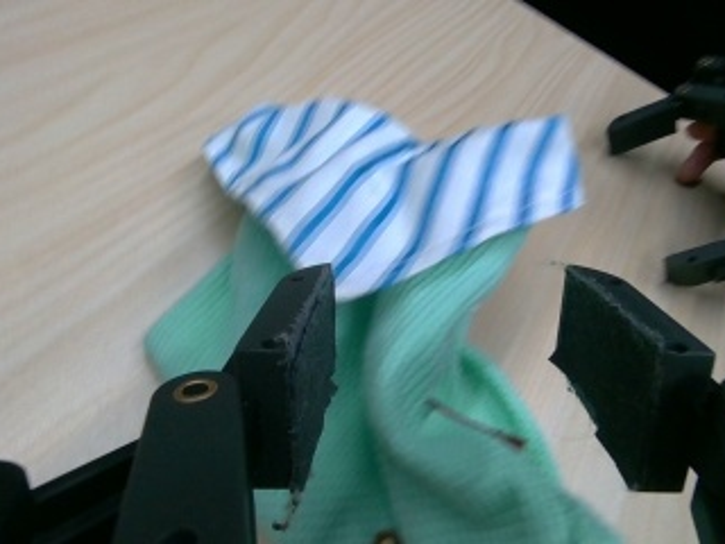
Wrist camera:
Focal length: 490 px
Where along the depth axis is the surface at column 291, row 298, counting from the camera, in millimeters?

roughly 88 millimeters

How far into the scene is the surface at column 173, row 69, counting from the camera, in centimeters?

roughly 23.9 centimeters

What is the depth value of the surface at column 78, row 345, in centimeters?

roughly 15.9 centimeters

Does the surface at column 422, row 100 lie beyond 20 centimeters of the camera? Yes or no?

yes

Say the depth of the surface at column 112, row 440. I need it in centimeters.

roughly 14.6 centimeters

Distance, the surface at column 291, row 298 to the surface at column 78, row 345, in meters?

roughly 0.105 meters

